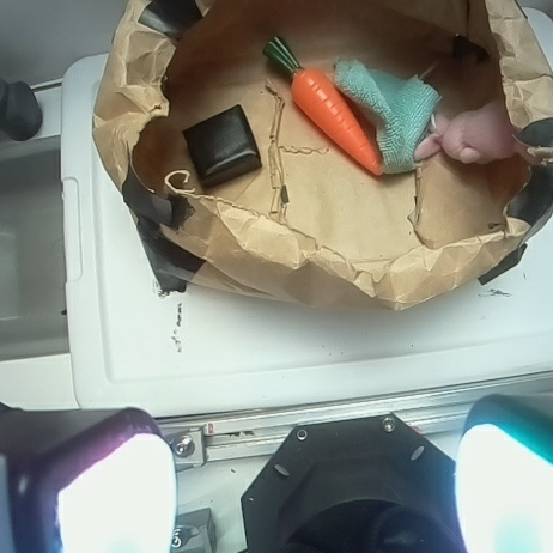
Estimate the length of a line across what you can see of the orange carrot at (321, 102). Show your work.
Physical size ≈ 12.9 cm
Edges: (270, 41), (380, 172)
Apparent size = √((380 − 270)² + (172 − 41)²) = 171 px
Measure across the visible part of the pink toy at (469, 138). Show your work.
Physical size ≈ 3.6 cm
Edges: (466, 112), (473, 162)
Apparent size = √((473 − 466)² + (162 − 112)²) = 50 px
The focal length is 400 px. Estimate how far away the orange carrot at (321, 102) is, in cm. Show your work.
Distance = focal length × physical size ÷ apparent size = 400 × 12.9 ÷ 171 = 30.2 cm
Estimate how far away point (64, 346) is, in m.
0.300
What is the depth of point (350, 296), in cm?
18.3
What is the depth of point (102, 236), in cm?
30.3
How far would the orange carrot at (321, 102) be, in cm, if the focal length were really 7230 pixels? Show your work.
Distance = focal length × physical size ÷ apparent size = 7230 × 12.9 ÷ 171 = 545.4 cm
